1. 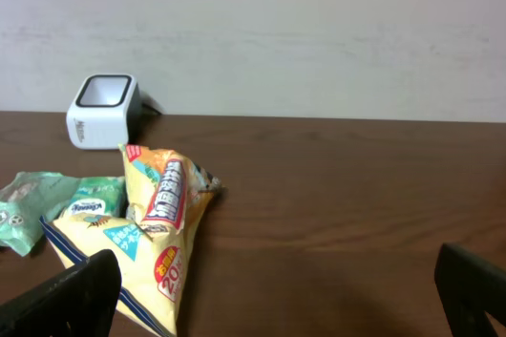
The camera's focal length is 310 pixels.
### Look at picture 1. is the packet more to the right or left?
Left.

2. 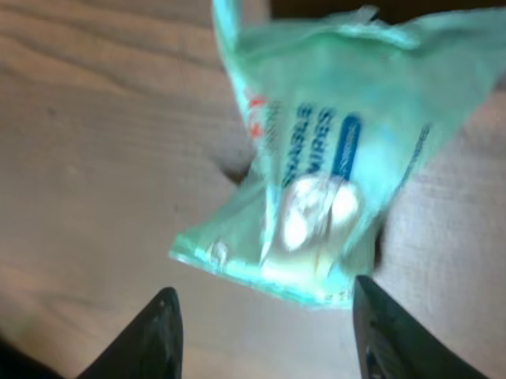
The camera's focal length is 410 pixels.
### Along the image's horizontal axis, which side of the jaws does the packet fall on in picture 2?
Right.

